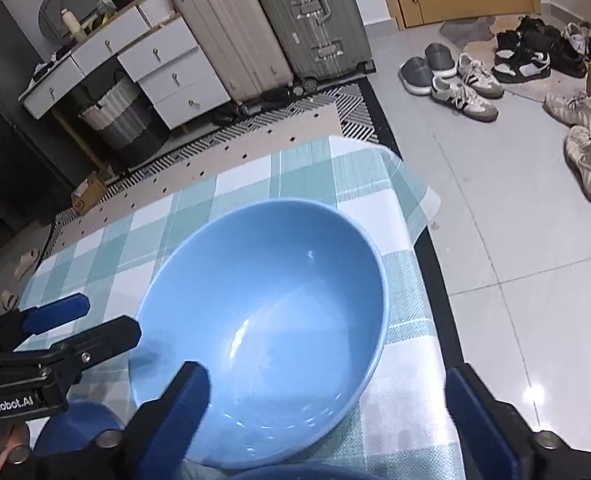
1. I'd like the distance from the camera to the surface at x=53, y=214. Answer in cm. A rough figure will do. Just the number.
215
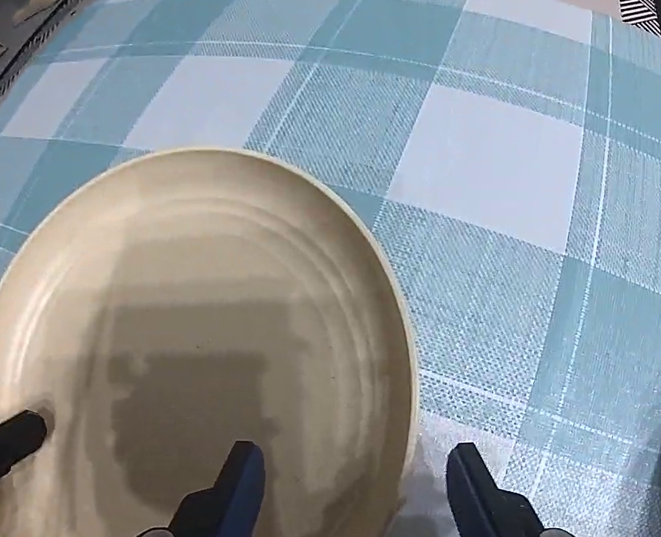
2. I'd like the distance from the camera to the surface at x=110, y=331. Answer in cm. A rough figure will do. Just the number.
19
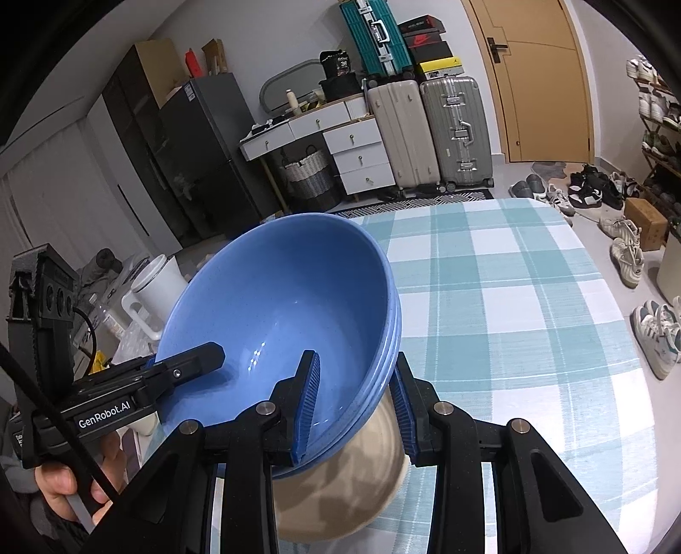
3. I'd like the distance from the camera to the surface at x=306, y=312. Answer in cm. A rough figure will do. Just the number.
21
